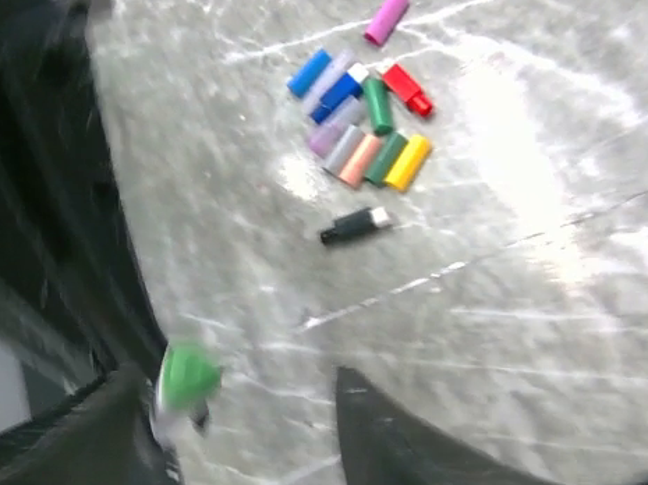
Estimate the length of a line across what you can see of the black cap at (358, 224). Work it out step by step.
Actual span: about 4.1 cm
Edges: (320, 240), (387, 213)
Apparent span = sqrt((387 - 320)^2 + (240 - 213)^2) = 72 px
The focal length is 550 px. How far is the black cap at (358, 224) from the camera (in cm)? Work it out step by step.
Distance from the camera = focal length * actual span / apparent span = 550 * 4.1 / 72 = 31.3 cm
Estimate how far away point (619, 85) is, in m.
0.271
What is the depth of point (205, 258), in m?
0.371
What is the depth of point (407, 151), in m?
0.307
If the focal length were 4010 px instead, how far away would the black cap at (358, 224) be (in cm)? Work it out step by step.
Distance from the camera = focal length * actual span / apparent span = 4010 * 4.1 / 72 = 228.3 cm
